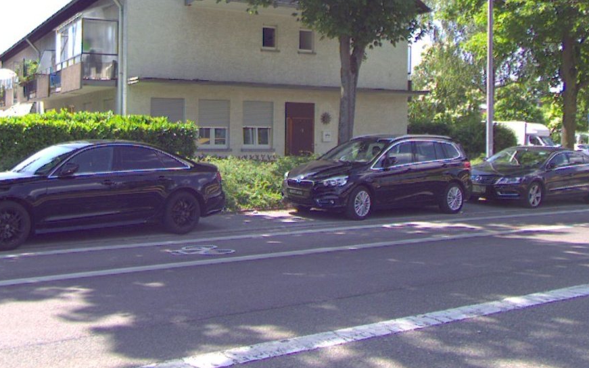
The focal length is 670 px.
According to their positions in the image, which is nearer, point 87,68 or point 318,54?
point 87,68

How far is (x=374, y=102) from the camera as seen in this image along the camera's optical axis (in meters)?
27.5

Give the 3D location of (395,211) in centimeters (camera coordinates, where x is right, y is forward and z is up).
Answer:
(197, 1419, -51)

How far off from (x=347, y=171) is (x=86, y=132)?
707 cm

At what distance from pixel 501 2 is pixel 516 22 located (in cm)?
313

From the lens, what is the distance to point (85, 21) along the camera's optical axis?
25.6m

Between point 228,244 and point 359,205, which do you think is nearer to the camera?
point 228,244

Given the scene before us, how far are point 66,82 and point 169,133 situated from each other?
24.1 feet

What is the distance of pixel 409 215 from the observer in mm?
13461

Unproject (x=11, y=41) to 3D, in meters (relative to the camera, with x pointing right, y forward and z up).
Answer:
(-16.83, 37.19, 8.17)

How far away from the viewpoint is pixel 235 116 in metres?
24.2

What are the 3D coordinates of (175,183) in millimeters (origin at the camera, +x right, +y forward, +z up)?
(-1918, 10607, 8)

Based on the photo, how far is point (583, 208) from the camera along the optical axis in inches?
625

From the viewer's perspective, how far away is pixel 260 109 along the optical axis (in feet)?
81.4

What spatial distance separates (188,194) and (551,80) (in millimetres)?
18428

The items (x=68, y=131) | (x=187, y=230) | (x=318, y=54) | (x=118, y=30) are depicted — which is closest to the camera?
(x=187, y=230)

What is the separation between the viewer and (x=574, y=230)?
1152 centimetres

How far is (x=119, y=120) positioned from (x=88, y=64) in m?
8.53

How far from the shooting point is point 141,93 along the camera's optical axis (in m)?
22.1

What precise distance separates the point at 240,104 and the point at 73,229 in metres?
14.9

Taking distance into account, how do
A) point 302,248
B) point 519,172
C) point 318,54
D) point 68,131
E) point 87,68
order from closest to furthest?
point 302,248, point 68,131, point 519,172, point 87,68, point 318,54

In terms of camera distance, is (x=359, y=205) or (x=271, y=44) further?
(x=271, y=44)

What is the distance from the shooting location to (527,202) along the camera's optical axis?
17134 millimetres
